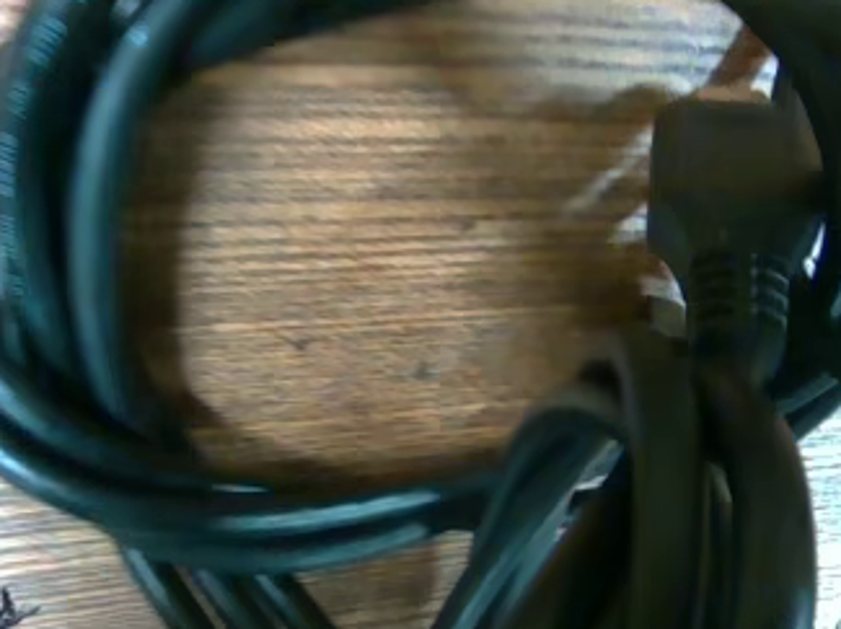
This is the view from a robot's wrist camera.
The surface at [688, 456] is 0.06 metres above the table.
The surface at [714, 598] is 0.07 metres above the table.
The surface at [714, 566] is 0.06 metres above the table.
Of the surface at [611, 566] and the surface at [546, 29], the surface at [546, 29] is lower.
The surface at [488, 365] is 0.00 metres above the table.
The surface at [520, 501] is 0.02 metres above the table.
